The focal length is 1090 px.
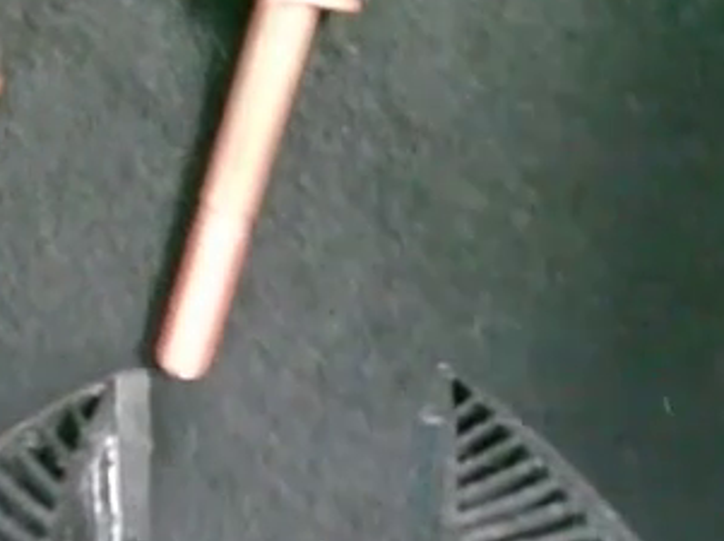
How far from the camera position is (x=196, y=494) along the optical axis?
186 mm

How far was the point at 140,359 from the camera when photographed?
0.18 metres

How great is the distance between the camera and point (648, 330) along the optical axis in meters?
0.18

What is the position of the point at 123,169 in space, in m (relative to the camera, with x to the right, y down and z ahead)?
(-0.037, -0.016, 0.169)

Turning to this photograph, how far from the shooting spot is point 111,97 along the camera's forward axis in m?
0.16

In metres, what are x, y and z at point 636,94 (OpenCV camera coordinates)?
(0.040, -0.026, 0.166)

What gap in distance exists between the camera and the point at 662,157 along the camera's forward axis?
0.556ft

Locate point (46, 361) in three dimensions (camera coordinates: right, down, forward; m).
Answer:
(-0.052, 0.015, 0.179)

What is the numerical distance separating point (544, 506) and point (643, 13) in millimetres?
87

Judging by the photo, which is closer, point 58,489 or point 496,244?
point 58,489

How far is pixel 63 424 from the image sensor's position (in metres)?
0.12

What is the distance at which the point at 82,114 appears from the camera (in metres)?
0.17

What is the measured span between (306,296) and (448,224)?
2.5cm

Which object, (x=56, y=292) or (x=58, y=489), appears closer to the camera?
(x=58, y=489)

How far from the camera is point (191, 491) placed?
18.6 centimetres

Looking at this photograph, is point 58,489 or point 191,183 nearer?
point 58,489

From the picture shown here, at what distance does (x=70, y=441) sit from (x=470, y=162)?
80 millimetres

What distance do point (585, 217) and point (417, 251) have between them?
0.03 meters

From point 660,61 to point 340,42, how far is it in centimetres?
4.6

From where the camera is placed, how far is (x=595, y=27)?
0.532 feet
